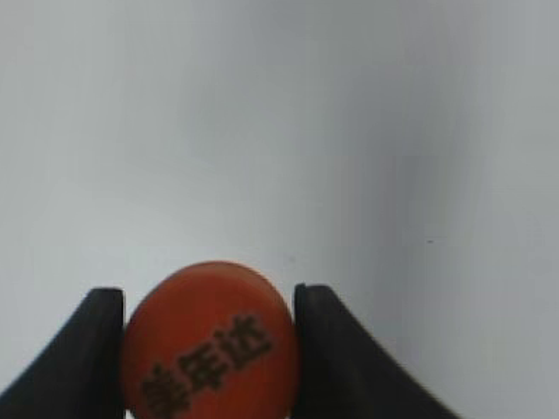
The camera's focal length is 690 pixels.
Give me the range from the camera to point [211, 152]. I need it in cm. Around 26.8 centimetres.
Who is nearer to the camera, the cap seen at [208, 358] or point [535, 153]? The cap seen at [208, 358] is the nearer one.
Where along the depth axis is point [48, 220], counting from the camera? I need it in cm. Close to 26.6 centimetres.
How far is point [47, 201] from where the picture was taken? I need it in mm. The depth is 265 millimetres.
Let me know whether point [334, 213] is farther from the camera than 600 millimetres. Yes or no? no
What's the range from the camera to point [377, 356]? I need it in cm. Roughly 9.6 centimetres from the viewpoint.
